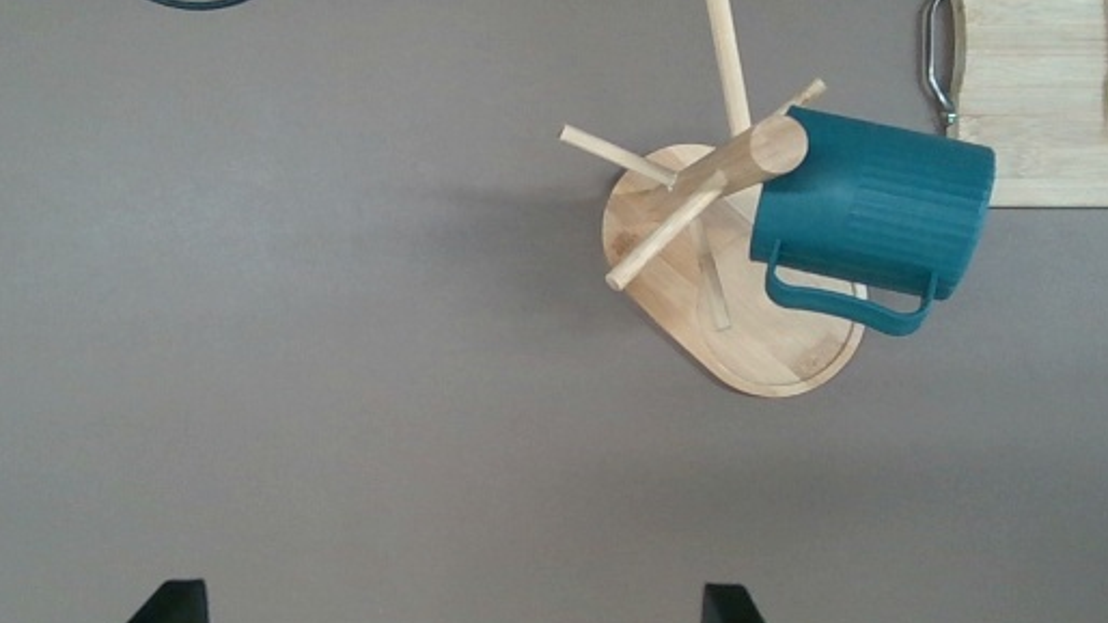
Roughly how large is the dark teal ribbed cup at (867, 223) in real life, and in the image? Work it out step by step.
True size ≈ 9.7 cm
Opposite edges: (761, 196), (974, 250)
Apparent size = sqrt((974 - 761)^2 + (250 - 196)^2) = 220 px
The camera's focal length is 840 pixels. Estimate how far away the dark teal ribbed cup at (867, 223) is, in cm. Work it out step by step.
Distance from the camera = focal length * true size / apparent size = 840 * 9.7 / 220 = 37.0 cm
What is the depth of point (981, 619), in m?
0.646
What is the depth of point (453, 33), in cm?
62.7
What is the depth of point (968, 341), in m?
0.636
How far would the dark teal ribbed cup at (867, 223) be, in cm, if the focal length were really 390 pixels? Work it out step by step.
Distance from the camera = focal length * true size / apparent size = 390 * 9.7 / 220 = 17.2 cm
